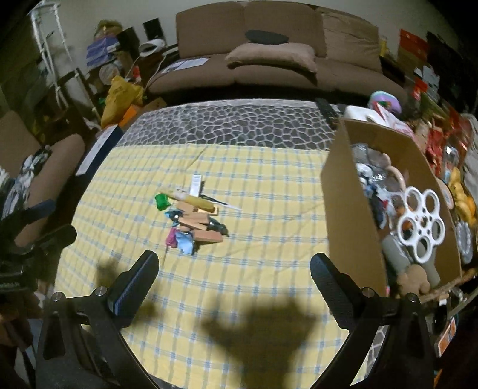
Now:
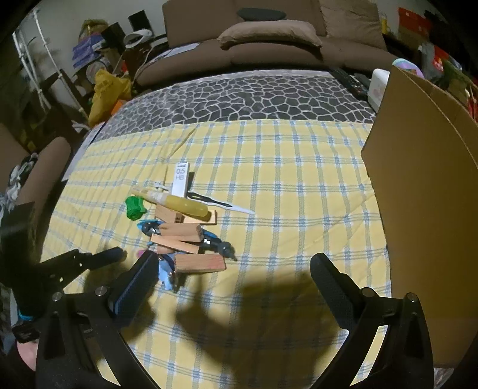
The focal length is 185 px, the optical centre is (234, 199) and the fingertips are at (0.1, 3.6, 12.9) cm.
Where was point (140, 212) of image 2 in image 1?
[166, 205]
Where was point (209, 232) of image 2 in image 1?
[213, 219]
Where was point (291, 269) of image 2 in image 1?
[260, 243]
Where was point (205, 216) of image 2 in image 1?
[211, 209]
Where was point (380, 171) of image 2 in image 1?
[327, 188]
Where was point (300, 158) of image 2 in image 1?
[274, 176]
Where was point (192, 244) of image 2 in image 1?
[203, 224]
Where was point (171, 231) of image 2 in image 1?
[190, 216]
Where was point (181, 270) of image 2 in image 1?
[197, 239]
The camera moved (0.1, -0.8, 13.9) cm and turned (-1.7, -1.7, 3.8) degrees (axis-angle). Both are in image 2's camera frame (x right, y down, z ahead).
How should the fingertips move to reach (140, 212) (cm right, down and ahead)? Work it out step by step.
In image 1: (166, 205)
Lens distortion: too large to triangulate
Depth by eye: about 23.6 cm
Right of the camera: about -13.3 cm
Down from the camera: about 2.0 cm
From the fingertips = (right, down, depth) - fingertips = (-13.3, 2.0, 23.6) - (0.1, 3.6, 12.9) = (-13.4, -1.6, 10.7) cm
Would closing now pinch that exact spot? no
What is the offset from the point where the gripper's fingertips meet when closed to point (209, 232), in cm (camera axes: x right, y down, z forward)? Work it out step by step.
In image 1: (213, 219)
Lens distortion: too large to triangulate
Depth by eye: about 19.2 cm
Right of the camera: about -2.7 cm
Down from the camera: about 3.6 cm
From the fingertips = (right, down, depth) - fingertips = (-2.7, 3.6, 19.2) - (0.1, 3.6, 12.9) = (-2.8, 0.0, 6.3) cm
Would closing now pinch that exact spot? no
